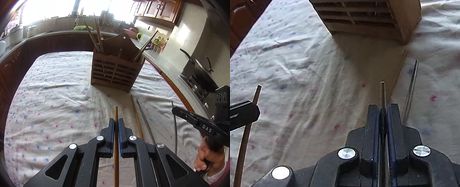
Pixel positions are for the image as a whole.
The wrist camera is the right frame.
Tell me: the point at [304, 41] or the wooden chopstick at [245, 147], which is nearer the camera?
wooden chopstick at [245, 147]
Distance of the point at [308, 78] relative to the wooden chopstick at [245, 147] (cm)? Number only.
13.1
how far is the point at [337, 168] from the point at [304, 41] in real life
(in cm) Number only.
30.0
camera to the point at [300, 74] distance pls
(in cm) Number only.
29.5
